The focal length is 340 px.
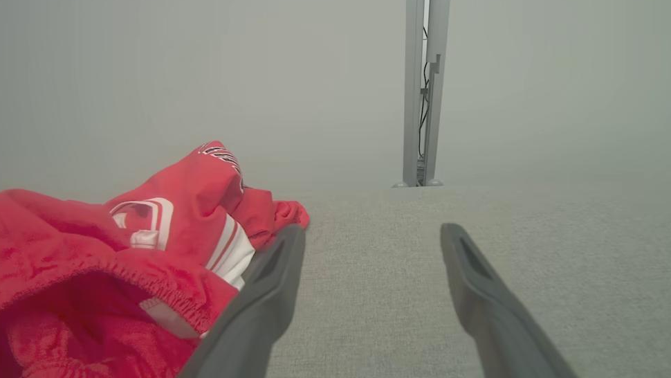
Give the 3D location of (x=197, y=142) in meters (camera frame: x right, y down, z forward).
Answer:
(-0.273, -0.093, 0.721)

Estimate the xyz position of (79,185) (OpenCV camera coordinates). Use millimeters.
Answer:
(-546, -8, 789)

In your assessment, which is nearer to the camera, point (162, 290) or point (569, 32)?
point (162, 290)

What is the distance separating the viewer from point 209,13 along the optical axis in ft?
1.972

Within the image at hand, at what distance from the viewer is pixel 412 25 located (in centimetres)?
59.1

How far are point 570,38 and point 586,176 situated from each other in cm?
29.6

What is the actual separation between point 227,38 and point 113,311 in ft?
1.763

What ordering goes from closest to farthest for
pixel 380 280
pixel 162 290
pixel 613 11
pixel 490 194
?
1. pixel 162 290
2. pixel 380 280
3. pixel 490 194
4. pixel 613 11

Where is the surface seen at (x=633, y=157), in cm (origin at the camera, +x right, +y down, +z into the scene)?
(63.5, -6.7, 65.4)

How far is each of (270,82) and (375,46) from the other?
0.205 m

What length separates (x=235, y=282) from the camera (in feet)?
0.884

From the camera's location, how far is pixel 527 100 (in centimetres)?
63.0

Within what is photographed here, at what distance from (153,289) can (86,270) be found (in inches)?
1.25

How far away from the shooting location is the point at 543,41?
0.578m

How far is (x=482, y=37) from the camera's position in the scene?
0.591m

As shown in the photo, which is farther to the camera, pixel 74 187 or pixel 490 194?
pixel 74 187

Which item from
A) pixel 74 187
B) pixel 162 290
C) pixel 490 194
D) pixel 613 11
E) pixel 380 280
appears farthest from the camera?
pixel 74 187

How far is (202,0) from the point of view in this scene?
59.2cm

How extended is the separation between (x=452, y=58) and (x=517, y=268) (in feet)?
1.542

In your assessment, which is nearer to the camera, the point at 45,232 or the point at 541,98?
the point at 45,232

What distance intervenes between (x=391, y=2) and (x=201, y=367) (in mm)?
626

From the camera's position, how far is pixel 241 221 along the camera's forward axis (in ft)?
0.984

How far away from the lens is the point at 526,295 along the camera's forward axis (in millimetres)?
240
